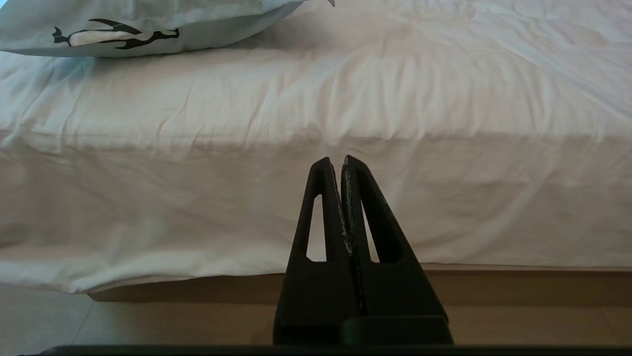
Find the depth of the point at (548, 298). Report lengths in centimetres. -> 73.3cm
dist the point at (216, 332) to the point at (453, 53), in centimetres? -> 72.1cm
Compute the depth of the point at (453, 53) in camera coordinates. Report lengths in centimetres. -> 41.0cm
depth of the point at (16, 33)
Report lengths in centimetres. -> 32.5cm
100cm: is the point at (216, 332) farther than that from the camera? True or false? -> false
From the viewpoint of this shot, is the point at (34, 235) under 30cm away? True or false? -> false
